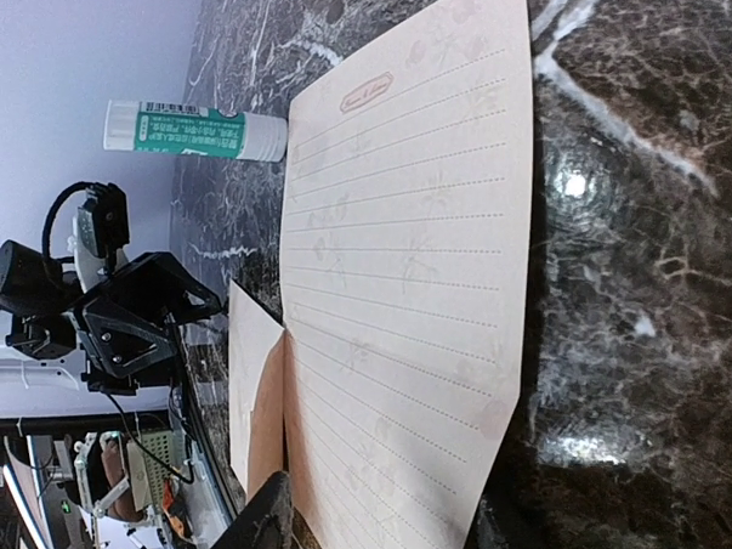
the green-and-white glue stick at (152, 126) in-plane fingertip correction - left 10 cm, up 8 cm
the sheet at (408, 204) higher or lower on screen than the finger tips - higher
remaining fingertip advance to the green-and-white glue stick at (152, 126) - 11 cm
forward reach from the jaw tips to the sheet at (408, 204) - 5 cm
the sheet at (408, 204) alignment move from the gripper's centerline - right 1 cm, up 6 cm
